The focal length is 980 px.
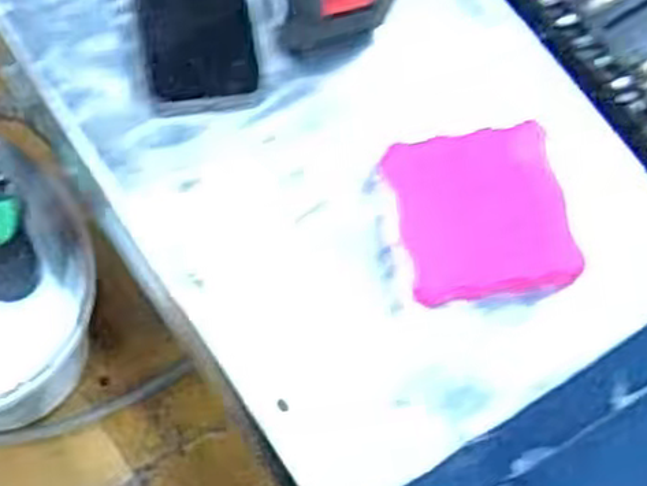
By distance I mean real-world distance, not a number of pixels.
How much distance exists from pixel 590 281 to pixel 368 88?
182mm

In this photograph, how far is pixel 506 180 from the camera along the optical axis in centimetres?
64.7

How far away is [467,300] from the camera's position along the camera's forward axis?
2.102ft

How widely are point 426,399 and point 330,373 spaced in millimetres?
59

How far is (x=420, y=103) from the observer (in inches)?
26.02

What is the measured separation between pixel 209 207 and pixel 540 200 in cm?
20.1

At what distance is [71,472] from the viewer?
1.247 metres

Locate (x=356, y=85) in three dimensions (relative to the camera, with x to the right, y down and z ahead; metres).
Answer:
(0.018, -0.102, 0.663)

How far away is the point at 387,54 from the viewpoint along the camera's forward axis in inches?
26.55

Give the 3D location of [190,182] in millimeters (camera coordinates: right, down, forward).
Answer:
(-85, -38, 619)

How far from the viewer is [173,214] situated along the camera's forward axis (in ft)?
2.022

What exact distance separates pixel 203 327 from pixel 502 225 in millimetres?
194

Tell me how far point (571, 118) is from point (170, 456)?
793mm

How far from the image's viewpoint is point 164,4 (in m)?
0.673

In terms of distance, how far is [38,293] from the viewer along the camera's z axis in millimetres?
964

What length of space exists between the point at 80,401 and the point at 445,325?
0.777m

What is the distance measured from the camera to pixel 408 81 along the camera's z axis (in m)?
0.666

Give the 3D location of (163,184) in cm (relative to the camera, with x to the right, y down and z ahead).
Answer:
(-10.2, -3.8, 61.8)
